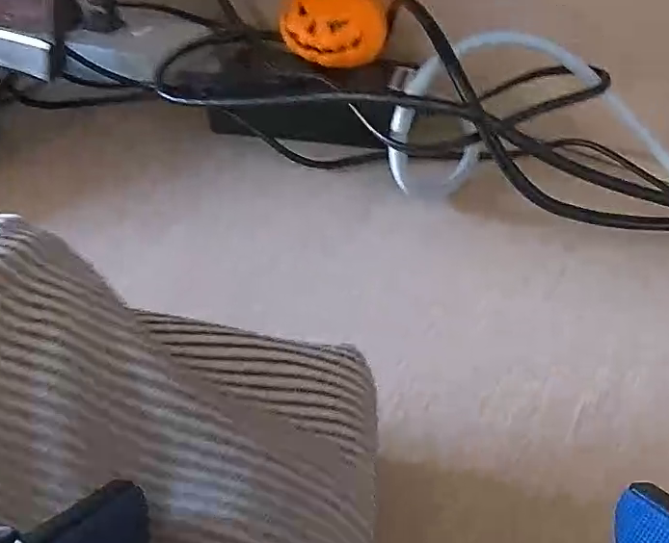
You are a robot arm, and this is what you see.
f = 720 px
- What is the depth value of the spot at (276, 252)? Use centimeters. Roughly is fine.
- 31 centimeters
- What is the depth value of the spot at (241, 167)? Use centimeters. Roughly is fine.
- 37 centimeters
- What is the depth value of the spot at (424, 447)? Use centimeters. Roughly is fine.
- 23 centimeters
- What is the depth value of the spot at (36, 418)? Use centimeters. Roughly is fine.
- 13 centimeters
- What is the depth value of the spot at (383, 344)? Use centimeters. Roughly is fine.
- 27 centimeters
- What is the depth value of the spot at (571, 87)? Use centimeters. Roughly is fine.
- 34 centimeters
